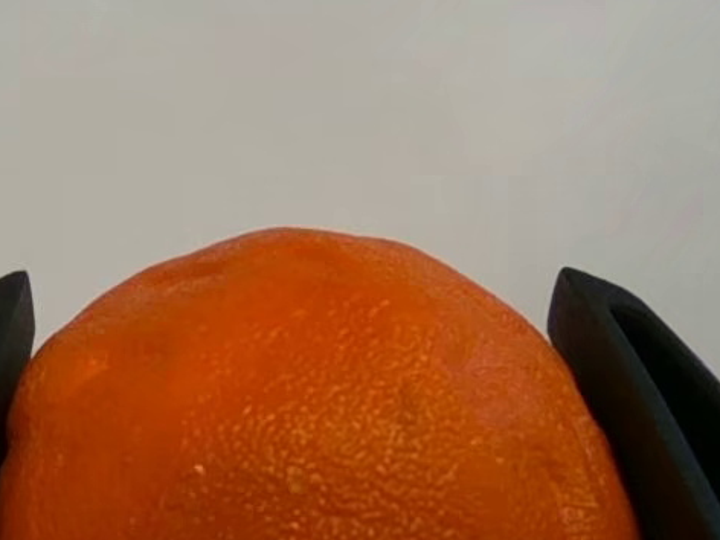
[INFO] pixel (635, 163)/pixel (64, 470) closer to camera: pixel (64, 470)
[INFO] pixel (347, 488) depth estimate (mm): 77
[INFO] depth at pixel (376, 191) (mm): 385
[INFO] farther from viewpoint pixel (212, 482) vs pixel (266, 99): pixel (266, 99)
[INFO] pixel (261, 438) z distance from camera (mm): 79
